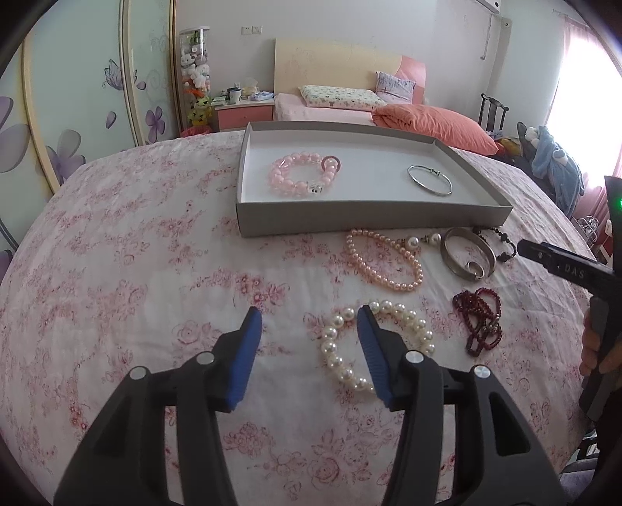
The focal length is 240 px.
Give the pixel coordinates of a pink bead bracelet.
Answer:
(303, 177)

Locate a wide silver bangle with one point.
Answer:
(469, 253)

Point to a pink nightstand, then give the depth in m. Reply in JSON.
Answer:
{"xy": [245, 113], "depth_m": 1.603}

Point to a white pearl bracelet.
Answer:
(330, 347)

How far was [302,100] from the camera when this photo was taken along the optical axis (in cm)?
164.4

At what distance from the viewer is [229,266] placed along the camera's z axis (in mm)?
175

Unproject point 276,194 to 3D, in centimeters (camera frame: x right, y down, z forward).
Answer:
(-3.4, -6.0, 23.6)

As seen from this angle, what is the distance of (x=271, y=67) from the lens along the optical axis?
63.41 inches

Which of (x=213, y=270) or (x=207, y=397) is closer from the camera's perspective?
(x=207, y=397)

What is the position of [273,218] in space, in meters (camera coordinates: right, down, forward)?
(-0.028, -0.028, 0.185)

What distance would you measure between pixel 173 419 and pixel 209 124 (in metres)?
2.144

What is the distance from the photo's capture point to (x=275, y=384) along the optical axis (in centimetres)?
12.1

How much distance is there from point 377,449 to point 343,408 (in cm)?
3.4

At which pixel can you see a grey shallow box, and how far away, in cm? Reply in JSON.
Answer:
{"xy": [350, 222], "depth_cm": 20.1}

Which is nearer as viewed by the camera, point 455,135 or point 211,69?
point 455,135

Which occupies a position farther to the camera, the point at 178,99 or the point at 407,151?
the point at 178,99

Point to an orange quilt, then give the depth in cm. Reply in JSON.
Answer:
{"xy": [432, 123], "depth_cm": 102.0}

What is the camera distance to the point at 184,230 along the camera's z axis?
0.645 ft

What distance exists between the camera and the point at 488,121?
5.816ft

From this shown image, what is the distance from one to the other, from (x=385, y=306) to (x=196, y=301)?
0.132 meters

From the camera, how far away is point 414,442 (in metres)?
0.041

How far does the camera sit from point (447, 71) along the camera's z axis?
174.2 cm

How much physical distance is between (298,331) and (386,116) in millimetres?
1598
